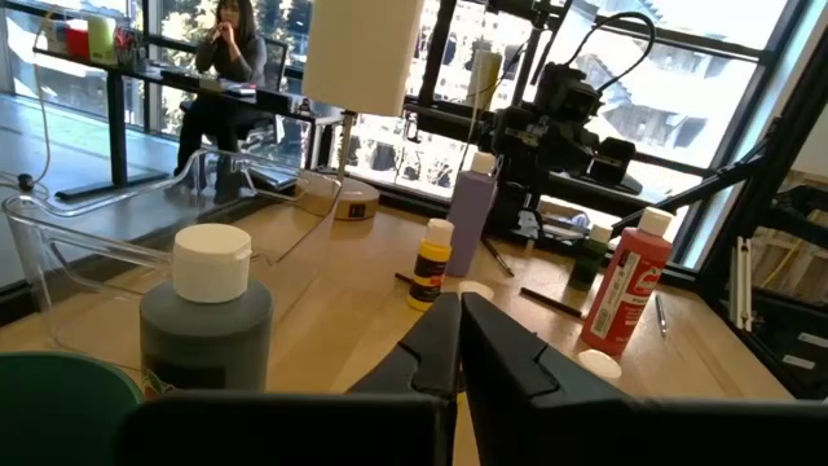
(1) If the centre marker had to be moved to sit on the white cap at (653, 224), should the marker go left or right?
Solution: right
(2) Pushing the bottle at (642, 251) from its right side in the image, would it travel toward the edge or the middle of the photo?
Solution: the middle
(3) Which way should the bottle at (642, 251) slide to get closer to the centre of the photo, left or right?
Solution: left
